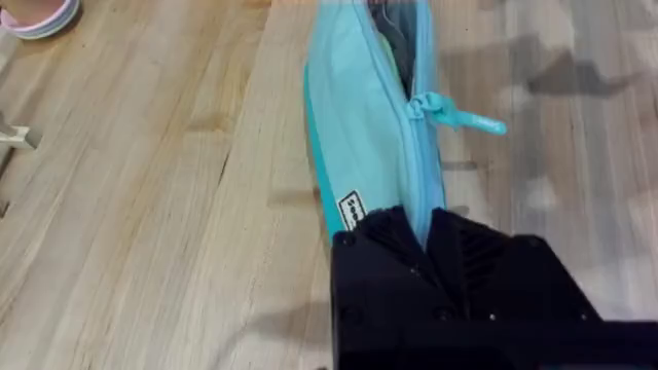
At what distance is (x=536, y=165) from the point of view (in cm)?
28.4

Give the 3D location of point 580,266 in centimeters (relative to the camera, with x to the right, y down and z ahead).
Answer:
(17.1, 5.3, 25.2)

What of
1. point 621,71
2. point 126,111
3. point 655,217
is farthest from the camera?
point 126,111

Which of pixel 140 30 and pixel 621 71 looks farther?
pixel 140 30

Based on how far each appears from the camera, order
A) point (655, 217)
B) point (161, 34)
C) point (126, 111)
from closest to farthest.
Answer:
point (655, 217)
point (126, 111)
point (161, 34)

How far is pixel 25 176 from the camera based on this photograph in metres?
0.34

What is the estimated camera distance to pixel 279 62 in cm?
35.3

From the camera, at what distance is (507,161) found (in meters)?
0.29

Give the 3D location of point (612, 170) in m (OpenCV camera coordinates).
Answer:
(0.211, -0.014, 0.275)

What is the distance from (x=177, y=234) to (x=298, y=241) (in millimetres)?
98

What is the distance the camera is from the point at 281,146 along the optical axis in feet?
1.04

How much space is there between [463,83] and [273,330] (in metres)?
0.25

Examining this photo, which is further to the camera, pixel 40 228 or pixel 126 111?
pixel 126 111

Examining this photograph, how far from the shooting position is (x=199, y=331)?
265 millimetres

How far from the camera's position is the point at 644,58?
30.9 cm

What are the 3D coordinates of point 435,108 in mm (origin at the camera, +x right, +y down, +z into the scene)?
(58, -42, 197)

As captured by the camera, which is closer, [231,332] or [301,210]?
[231,332]

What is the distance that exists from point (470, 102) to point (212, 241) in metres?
0.24

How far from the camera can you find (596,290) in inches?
9.66

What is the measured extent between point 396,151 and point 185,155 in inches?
7.99

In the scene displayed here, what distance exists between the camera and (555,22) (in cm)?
33.4

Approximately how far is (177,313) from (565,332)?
9.80 inches
